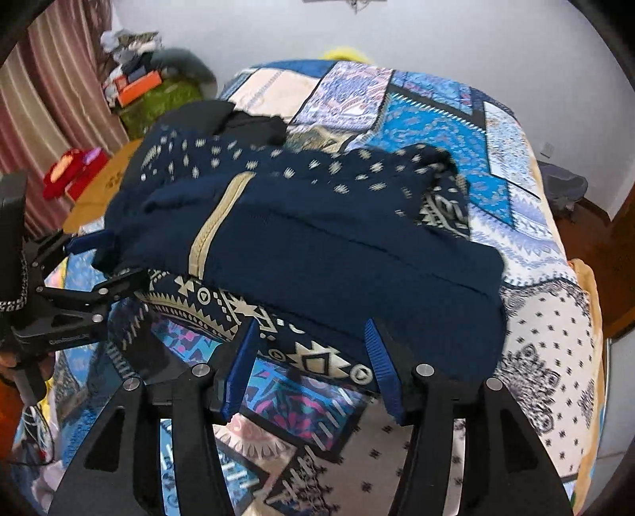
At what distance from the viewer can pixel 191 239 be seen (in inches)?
5.99

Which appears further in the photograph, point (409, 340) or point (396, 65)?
point (396, 65)

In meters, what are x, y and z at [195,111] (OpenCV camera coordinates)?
(-0.216, -0.286, 0.363)

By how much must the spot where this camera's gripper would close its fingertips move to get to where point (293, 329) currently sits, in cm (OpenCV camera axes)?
(-1.0, 0.2, 0.8)

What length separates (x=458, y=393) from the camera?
0.060m

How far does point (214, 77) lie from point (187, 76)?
0.604ft

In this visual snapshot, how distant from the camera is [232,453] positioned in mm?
118

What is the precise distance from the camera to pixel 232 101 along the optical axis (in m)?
0.431

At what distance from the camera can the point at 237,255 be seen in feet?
0.473

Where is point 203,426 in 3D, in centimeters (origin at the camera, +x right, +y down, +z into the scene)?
(-2.8, 4.4, 5.0)

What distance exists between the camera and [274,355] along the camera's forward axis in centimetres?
14.7

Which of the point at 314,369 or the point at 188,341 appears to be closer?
the point at 314,369

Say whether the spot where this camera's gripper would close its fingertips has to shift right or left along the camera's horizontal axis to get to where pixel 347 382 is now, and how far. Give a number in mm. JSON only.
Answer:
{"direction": "right", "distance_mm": 21}

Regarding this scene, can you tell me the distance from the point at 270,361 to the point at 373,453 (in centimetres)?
9.5

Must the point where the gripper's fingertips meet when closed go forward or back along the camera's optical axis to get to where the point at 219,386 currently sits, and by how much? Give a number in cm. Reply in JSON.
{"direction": "back", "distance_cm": 6.2}

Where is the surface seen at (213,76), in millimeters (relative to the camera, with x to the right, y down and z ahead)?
(-631, -1229, 1175)

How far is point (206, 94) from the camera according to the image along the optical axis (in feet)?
4.313

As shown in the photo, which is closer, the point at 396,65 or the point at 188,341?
the point at 188,341

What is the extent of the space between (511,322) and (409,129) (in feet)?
1.205

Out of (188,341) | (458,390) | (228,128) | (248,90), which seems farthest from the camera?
(248,90)

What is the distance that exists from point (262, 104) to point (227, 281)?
17.82 inches

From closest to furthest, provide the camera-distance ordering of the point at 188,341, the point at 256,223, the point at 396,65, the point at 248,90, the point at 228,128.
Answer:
1. the point at 256,223
2. the point at 188,341
3. the point at 228,128
4. the point at 248,90
5. the point at 396,65

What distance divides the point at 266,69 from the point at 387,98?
1.044 ft

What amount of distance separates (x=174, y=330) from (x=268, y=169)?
0.173 m

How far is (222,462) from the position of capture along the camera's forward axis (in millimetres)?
112

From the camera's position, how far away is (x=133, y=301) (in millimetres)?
209

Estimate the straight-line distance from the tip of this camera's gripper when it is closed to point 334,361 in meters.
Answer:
0.024
